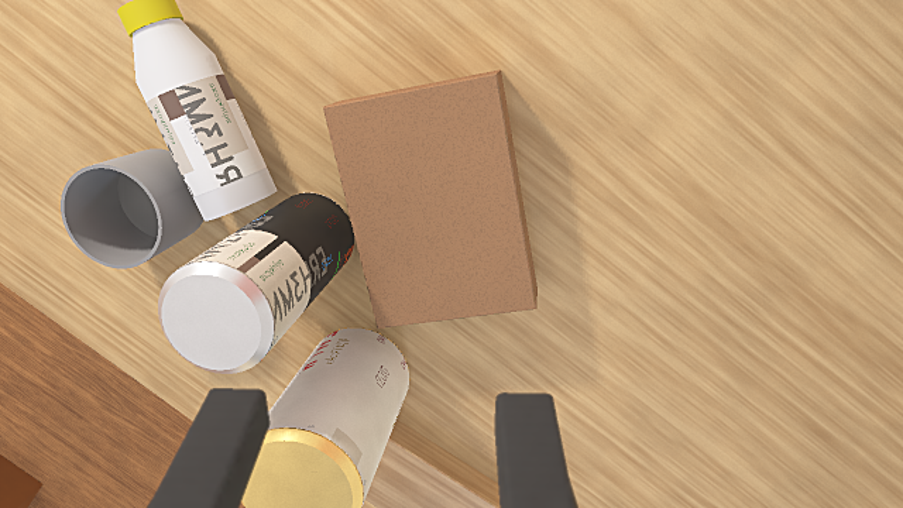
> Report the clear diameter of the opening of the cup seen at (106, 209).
~56 mm
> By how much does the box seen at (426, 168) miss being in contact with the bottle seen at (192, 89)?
~44 mm
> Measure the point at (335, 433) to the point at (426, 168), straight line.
~143 mm
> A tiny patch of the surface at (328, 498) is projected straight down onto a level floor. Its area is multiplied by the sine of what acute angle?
~90 deg
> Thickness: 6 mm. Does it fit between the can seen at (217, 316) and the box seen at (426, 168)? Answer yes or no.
yes
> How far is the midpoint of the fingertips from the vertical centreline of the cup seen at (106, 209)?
~218 mm
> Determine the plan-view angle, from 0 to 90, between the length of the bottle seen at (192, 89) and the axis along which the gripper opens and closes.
~68 deg
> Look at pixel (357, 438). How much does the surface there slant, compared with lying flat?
~90 deg
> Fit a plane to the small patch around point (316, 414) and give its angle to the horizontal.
~90 deg
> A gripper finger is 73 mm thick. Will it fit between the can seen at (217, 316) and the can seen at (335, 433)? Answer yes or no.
no
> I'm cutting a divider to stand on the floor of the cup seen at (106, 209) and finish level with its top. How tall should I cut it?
~48 mm
